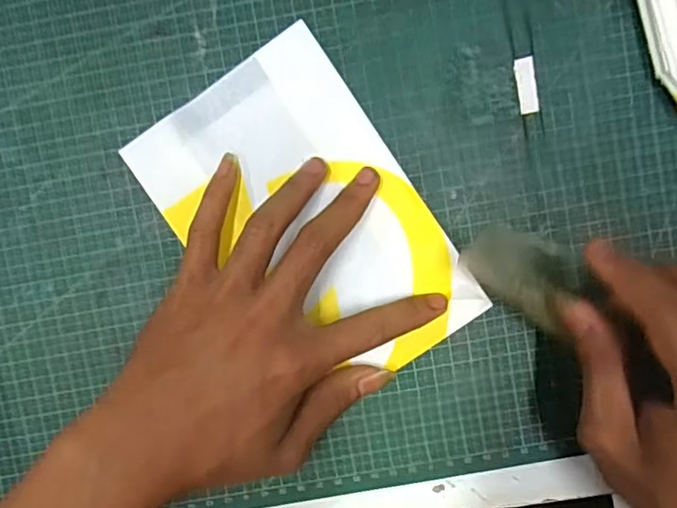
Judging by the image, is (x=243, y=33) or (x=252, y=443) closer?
(x=252, y=443)

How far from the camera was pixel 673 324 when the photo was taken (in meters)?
0.23

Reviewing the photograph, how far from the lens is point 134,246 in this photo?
301 millimetres

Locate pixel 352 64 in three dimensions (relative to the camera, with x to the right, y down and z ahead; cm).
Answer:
(0.7, -9.6, 30.4)

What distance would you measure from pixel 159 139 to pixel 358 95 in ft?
0.34

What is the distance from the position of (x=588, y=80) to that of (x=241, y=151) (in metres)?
0.18

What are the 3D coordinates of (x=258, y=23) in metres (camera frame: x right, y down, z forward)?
(-0.041, -0.117, 0.304)

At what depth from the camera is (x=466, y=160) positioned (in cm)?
30.3

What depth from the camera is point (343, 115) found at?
303 mm

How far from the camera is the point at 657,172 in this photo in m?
0.31

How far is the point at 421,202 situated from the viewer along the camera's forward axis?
0.30m

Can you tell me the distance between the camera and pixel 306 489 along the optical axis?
299mm

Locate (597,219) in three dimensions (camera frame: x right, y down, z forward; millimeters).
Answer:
(133, -17, 305)

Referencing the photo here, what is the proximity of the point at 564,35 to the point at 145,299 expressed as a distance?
254 millimetres

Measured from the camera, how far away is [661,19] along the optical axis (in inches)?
11.66

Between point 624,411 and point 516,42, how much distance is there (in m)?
0.19

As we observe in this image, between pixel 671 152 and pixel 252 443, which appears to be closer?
pixel 252 443

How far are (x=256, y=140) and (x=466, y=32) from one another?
0.391 feet

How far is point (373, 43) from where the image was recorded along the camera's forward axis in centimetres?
30.4

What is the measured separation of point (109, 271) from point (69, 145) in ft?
0.22
